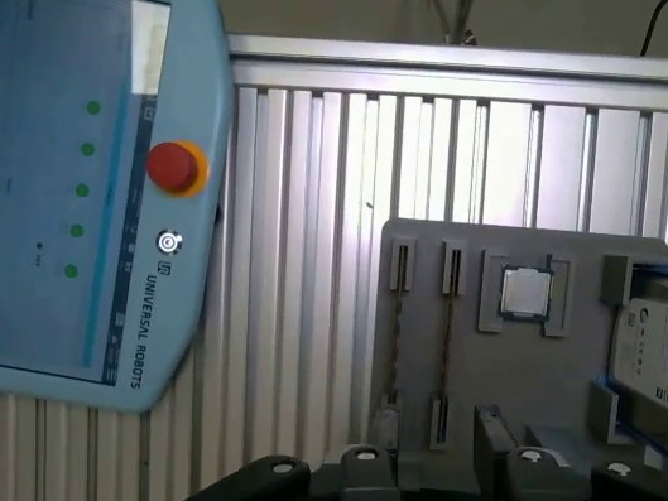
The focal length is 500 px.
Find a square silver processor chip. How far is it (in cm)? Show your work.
Location: (527, 294)
Endpoints: (523, 318), (527, 268)
Span in the image = √((527 − 523)² + (318 − 268)²) = 50 px
True span ≈ 3.5 cm
Distance = focal length × true span / span in the image = 500 × 3.5 / 50 = 35.0 cm
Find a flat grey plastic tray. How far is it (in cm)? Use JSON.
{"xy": [514, 379], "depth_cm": 36.2}
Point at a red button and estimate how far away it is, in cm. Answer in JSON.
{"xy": [173, 167], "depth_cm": 30.7}
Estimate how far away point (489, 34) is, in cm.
104.2
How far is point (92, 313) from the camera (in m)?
0.338
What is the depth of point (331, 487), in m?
0.113
